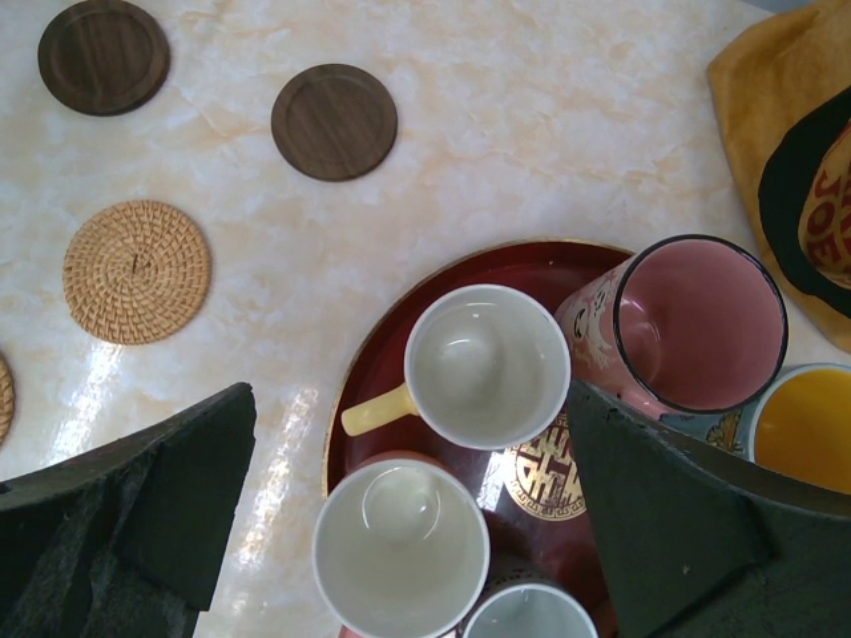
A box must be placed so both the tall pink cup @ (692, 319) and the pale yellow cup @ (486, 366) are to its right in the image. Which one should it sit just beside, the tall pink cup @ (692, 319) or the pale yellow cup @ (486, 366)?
The pale yellow cup
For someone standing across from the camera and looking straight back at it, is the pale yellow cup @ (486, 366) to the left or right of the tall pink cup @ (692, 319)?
Right
